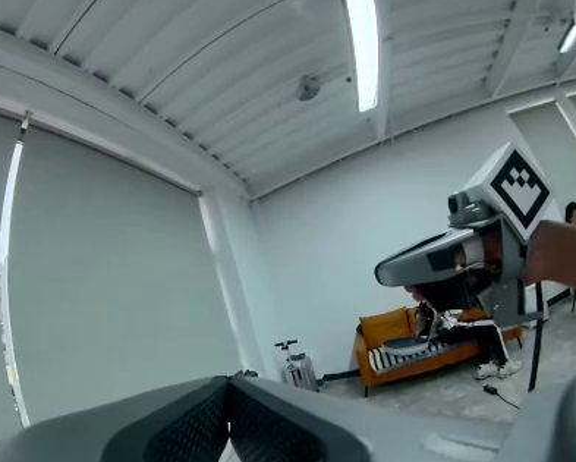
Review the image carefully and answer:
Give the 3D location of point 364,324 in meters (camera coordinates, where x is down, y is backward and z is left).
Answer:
(1.086, -2.532, -0.956)

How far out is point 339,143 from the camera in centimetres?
309.2

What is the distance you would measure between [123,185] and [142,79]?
83.1cm

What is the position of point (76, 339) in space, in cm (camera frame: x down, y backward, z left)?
(48.3, -65.0, 97.5)

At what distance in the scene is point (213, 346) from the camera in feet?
5.17

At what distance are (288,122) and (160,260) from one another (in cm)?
196.9

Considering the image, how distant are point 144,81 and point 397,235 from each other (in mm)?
3107

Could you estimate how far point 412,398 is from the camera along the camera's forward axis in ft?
5.45

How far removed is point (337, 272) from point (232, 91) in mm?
2366

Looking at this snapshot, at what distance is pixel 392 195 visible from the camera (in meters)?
2.99

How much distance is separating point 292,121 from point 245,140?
55.5 centimetres

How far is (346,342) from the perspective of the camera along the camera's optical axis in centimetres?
270.2

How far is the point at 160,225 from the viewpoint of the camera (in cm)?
161.0

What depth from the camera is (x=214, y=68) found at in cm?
153.2

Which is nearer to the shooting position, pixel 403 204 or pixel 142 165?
pixel 142 165

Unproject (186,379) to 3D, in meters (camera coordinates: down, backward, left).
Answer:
(0.998, -1.167, 0.650)

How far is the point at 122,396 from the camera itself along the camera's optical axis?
0.71 m

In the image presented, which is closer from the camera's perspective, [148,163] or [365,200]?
[148,163]

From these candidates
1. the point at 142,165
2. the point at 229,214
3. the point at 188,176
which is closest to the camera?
the point at 142,165

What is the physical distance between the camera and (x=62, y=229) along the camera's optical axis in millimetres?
806

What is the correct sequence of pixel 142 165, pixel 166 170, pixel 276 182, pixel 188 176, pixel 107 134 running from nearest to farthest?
pixel 107 134 → pixel 142 165 → pixel 166 170 → pixel 188 176 → pixel 276 182

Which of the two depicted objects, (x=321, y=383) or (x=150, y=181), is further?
(x=321, y=383)

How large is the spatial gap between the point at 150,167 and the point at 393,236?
2.87 metres
